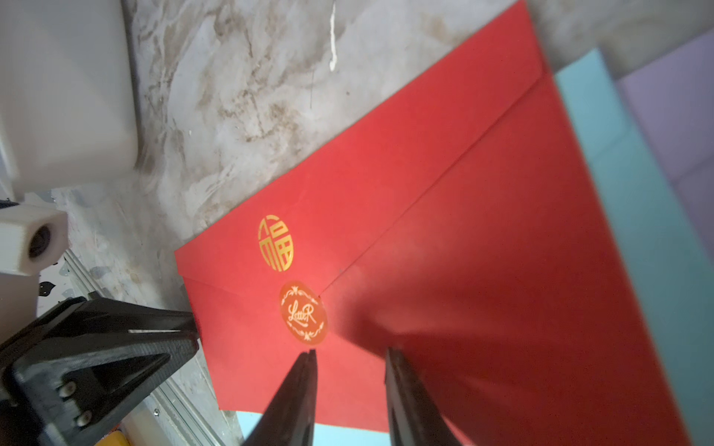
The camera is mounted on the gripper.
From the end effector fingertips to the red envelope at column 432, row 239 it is 54 mm.
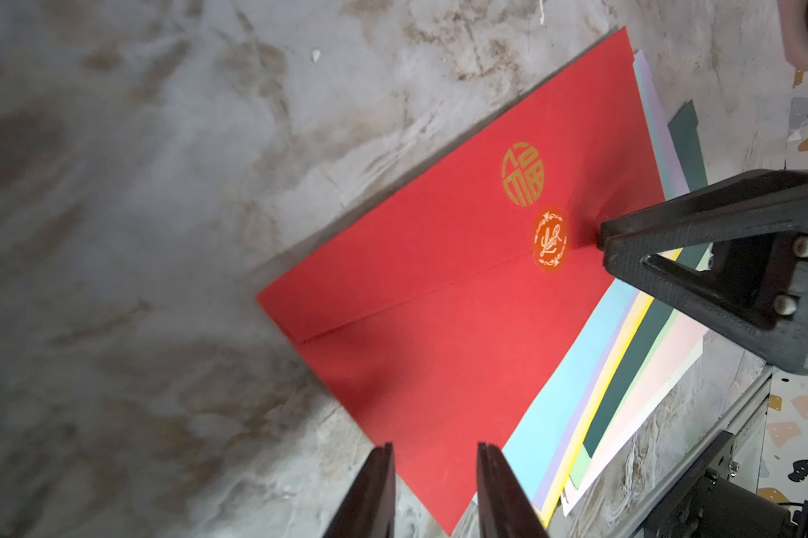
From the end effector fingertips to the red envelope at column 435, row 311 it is 49 mm.
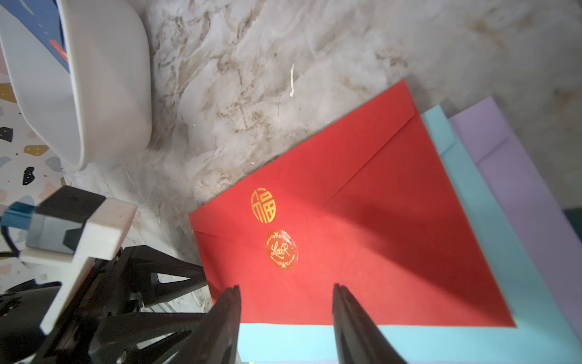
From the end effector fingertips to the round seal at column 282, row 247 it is 58 mm.
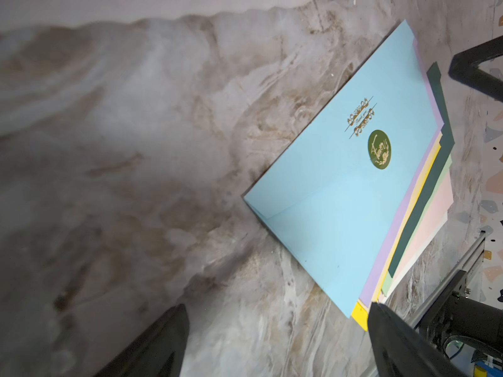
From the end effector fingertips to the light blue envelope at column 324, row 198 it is 79 mm.
